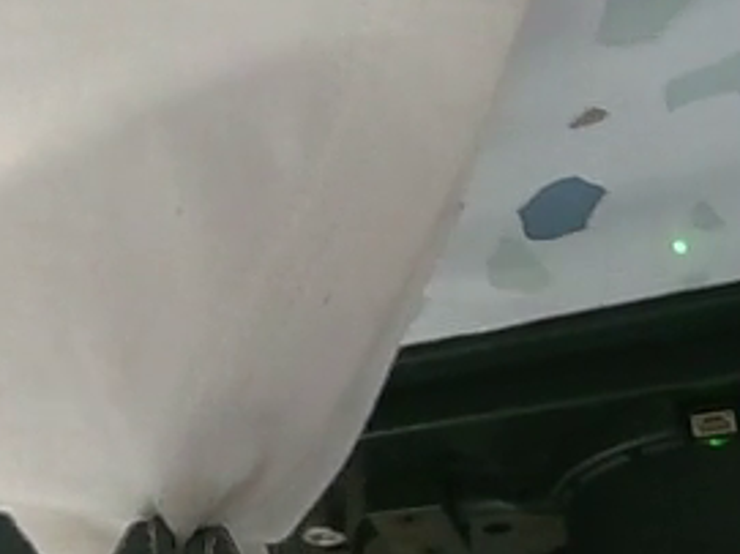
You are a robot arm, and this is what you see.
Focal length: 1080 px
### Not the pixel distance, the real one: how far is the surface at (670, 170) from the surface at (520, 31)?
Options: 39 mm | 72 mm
39 mm

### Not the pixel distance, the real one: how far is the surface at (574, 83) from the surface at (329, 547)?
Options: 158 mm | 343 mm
158 mm

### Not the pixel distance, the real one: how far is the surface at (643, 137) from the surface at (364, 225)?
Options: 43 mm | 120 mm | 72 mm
43 mm

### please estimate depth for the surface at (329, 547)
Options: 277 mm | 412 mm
277 mm

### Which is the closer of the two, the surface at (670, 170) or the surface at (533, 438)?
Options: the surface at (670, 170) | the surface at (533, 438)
the surface at (670, 170)

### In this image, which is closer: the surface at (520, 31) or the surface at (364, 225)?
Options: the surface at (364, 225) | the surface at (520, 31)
the surface at (520, 31)

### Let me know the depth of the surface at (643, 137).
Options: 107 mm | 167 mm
167 mm

